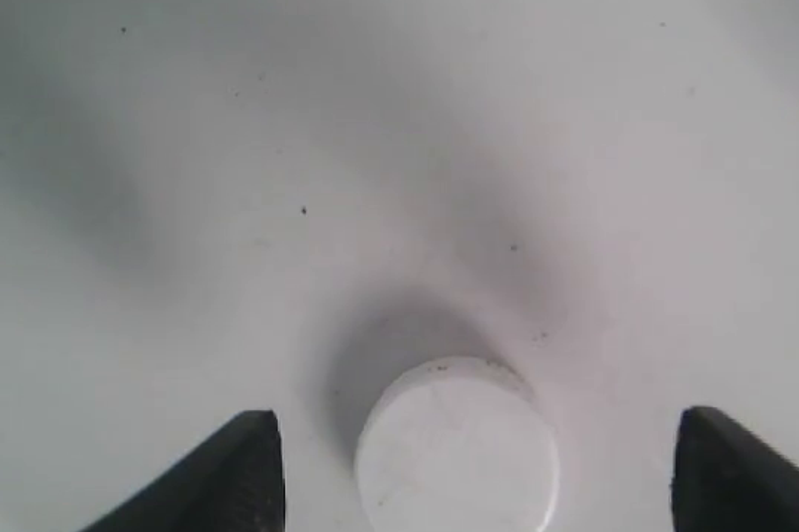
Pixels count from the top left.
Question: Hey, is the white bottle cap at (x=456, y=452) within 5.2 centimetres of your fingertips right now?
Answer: yes

